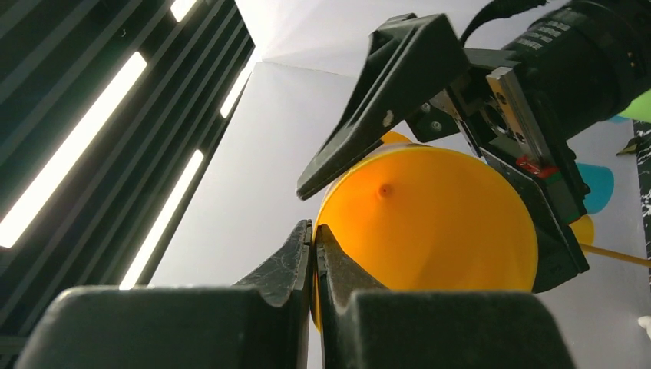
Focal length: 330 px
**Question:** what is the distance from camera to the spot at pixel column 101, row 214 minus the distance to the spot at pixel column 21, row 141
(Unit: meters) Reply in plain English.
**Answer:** The extra depth of the spot at pixel column 101, row 214 over the spot at pixel column 21, row 141 is 0.49 meters.

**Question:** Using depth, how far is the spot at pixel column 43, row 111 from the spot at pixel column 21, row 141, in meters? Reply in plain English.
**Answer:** Going straight from the spot at pixel column 43, row 111 to the spot at pixel column 21, row 141 covers 0.17 meters.

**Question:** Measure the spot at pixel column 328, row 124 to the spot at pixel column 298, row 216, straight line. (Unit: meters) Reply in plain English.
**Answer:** The segment joining the spot at pixel column 328, row 124 and the spot at pixel column 298, row 216 has a length of 0.26 meters.

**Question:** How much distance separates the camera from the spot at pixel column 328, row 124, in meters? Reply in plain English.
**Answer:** In this image, the depth of the spot at pixel column 328, row 124 is roughly 0.87 meters.

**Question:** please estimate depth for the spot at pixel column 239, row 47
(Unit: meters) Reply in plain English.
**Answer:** The distance between the camera and the spot at pixel column 239, row 47 comes out to 2.92 meters.

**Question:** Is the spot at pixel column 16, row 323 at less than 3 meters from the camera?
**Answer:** yep

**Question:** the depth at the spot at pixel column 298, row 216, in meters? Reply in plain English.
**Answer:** From the viewpoint of this photo, the spot at pixel column 298, row 216 is 0.76 meters away.

